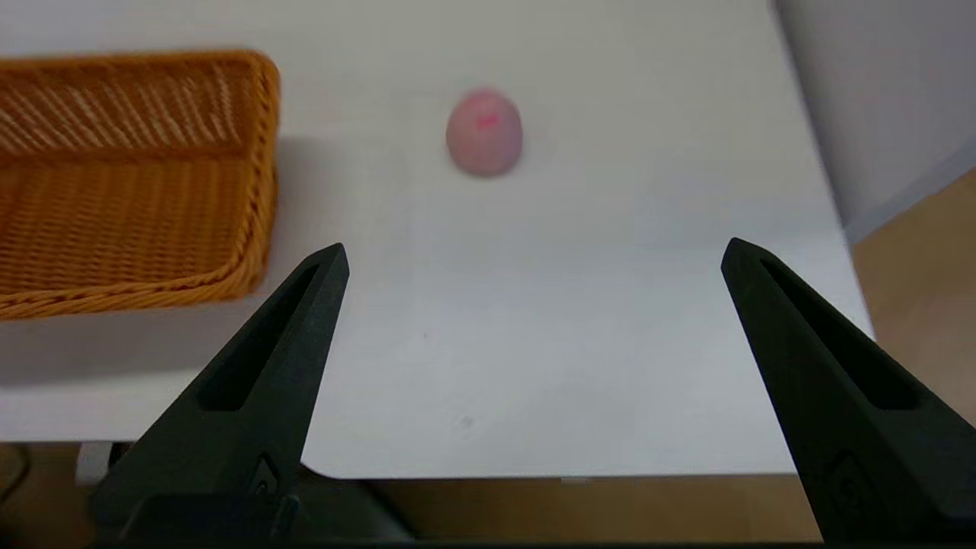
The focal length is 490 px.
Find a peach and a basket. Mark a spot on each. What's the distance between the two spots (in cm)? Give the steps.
Peach: pixel (483, 133), depth ≈ 36.0 cm
Basket: pixel (129, 184), depth ≈ 38.5 cm
Difference in the image plane ≈ 28.2 cm
Depth difference = 38.5 − 36.0 = 2.5 cm
Straight-line distance = √(difference in the image plane² + depth difference²) = √(28.2² + 2.5²) = 28.3 cm
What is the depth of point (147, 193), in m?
0.38
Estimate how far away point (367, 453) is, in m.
0.32
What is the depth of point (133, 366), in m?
0.34
